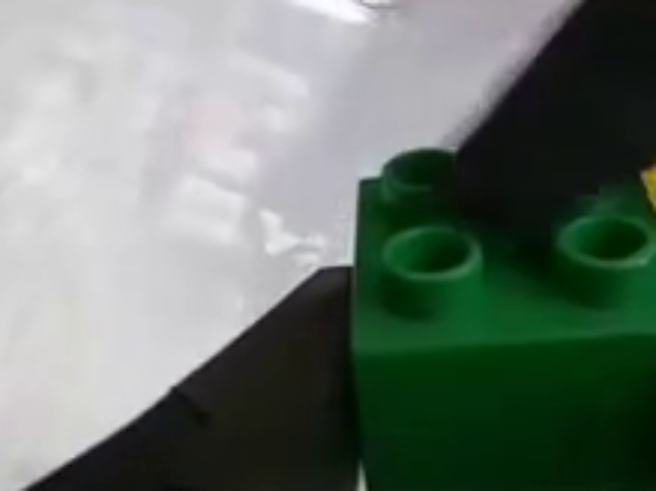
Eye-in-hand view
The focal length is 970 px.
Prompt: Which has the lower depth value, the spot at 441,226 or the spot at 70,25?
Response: Comparing how far the spot at 441,226 and the spot at 70,25 are from the camera, the nearer is the spot at 441,226.

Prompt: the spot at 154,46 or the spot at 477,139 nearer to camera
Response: Of the spot at 154,46 and the spot at 477,139, the camera is closer to the spot at 477,139.

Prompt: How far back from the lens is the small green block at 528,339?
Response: The small green block at 528,339 has a depth from the camera of 3.4 inches.

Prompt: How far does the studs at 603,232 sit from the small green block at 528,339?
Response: The direct distance between the small green block at 528,339 and the studs at 603,232 works out to 0.6 inches.

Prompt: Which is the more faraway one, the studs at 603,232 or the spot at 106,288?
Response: Of the two, the studs at 603,232 and the spot at 106,288, the farther is the spot at 106,288.

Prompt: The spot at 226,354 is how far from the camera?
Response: The spot at 226,354 appears at a camera distance of 3.4 inches.

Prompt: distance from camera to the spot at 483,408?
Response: The distance from the camera to the spot at 483,408 is 3.5 inches.

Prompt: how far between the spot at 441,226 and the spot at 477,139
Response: The segment joining the spot at 441,226 and the spot at 477,139 has a length of 0.4 inches.

